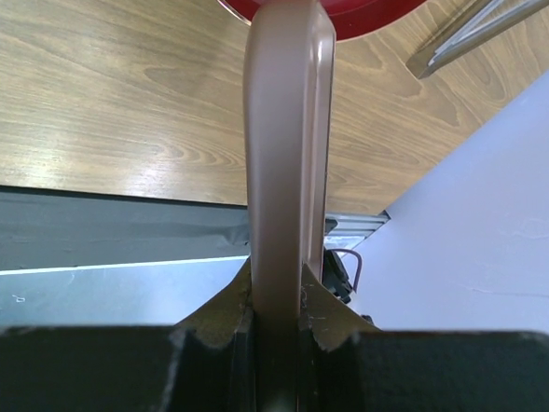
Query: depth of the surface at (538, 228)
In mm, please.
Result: Around 635 mm
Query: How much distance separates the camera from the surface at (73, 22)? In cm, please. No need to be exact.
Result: Around 23 cm
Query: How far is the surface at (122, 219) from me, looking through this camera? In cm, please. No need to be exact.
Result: Around 40 cm
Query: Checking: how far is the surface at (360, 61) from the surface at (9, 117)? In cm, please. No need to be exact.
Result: Around 31 cm
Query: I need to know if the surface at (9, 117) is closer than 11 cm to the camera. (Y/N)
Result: N
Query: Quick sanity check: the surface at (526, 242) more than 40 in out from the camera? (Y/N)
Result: N
